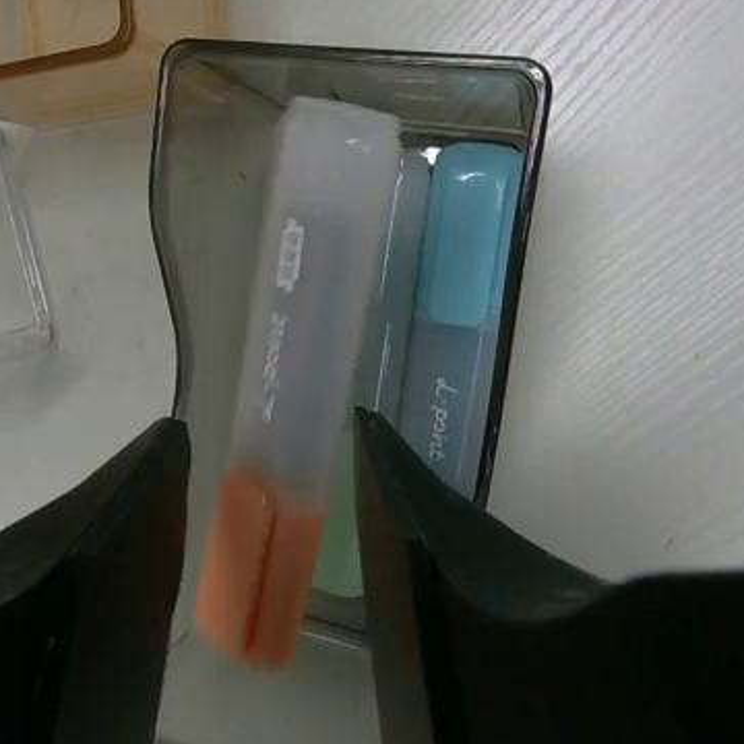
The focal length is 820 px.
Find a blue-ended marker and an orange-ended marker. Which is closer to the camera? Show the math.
Blue-ended marker: at (476, 176), depth ≈ 19.7 cm
Orange-ended marker: at (339, 153), depth ≈ 16.0 cm
Compare the depths: 16.0 < 19.7
Answer: orange-ended marker
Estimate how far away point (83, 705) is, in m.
0.08
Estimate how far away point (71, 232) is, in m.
0.26
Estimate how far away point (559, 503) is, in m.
0.22
